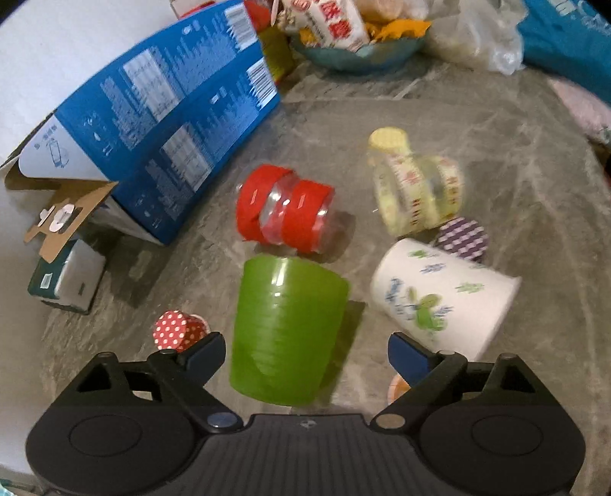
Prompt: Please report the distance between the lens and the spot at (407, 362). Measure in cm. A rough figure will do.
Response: The camera is 12cm from the spot at (407, 362).

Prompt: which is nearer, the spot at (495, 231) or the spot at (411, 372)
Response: The spot at (411, 372), by the look of it.

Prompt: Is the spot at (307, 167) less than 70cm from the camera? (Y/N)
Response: Y

